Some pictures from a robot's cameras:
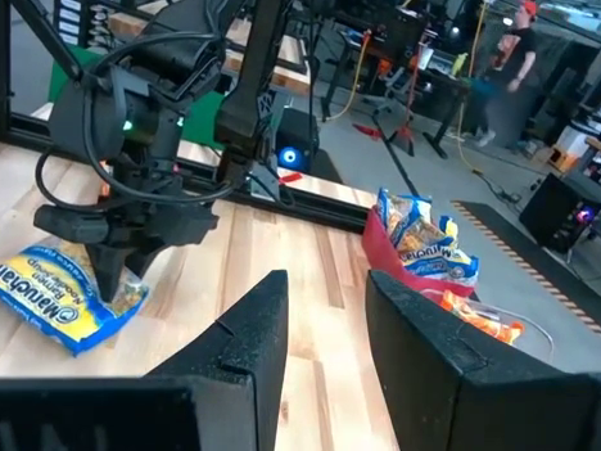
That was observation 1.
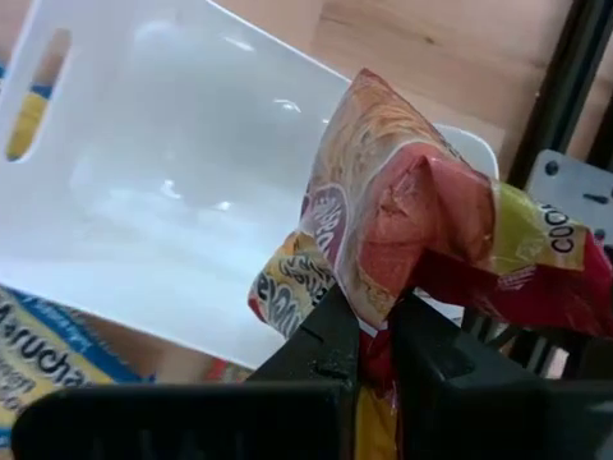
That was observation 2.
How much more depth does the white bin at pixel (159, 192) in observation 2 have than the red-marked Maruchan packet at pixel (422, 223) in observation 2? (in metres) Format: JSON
{"estimate_m": 0.17}
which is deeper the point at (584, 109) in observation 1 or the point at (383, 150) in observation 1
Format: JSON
{"estimate": "point at (584, 109) in observation 1"}
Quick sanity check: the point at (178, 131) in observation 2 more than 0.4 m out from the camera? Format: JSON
{"estimate": false}
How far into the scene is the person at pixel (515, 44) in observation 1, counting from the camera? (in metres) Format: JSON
{"estimate_m": 4.62}
